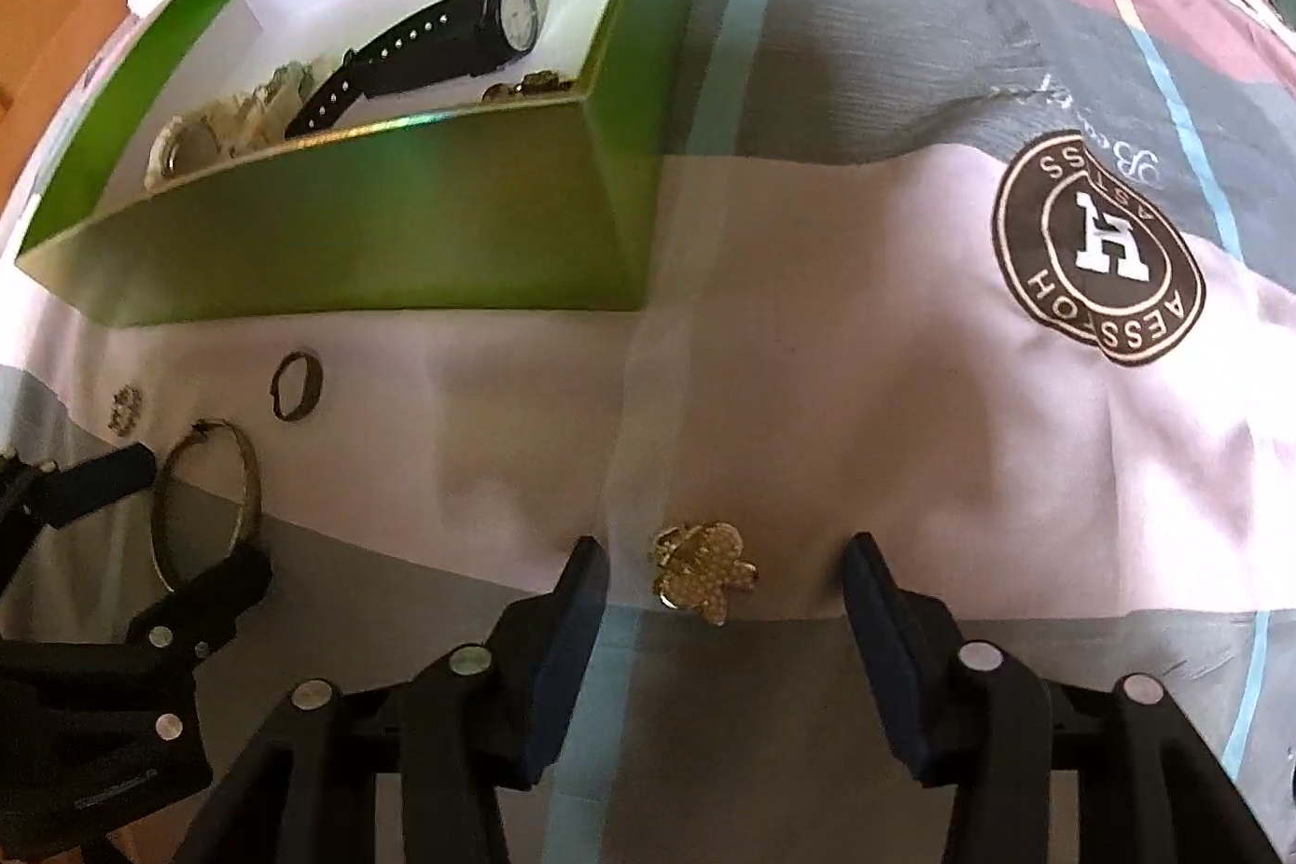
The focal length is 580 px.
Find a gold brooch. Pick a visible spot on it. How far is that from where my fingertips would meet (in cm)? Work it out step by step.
Where the fingertips would meet: pixel (733, 561), depth ≈ 12.9 cm
Gold brooch: pixel (698, 560), depth ≈ 12.0 cm
Forward = object depth − fingertip depth = 12.0 − 12.9 = -0.9 cm
Right of the fingertips ≈ -0.8 cm
Down from the fingertips ≈ -0.3 cm
Straight-line distance = √(forward² + right² + down²) = √((-0.9)² + (-0.8)² + (-0.3)²) = 1.2 cm
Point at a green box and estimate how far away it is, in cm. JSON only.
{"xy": [485, 206], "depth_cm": 9.9}
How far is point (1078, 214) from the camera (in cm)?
14.6
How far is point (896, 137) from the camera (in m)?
0.160
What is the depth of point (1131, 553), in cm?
12.1
